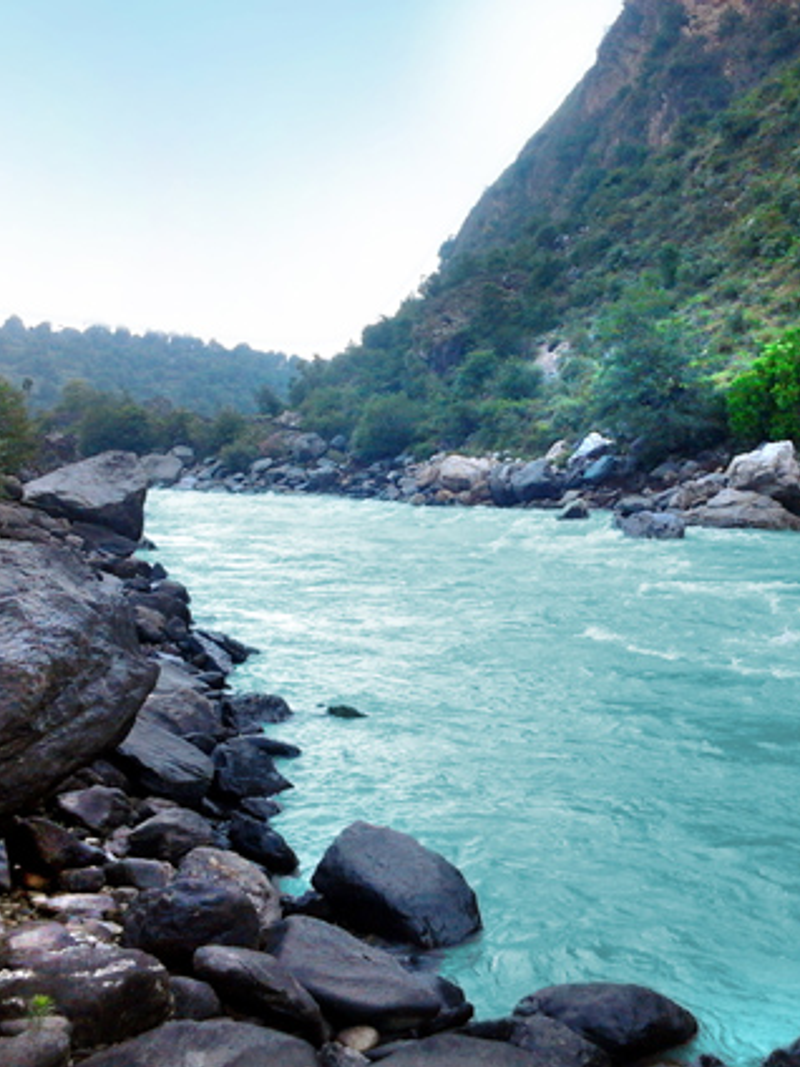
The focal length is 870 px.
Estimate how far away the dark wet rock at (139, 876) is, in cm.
455.7
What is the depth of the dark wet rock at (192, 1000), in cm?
338.5
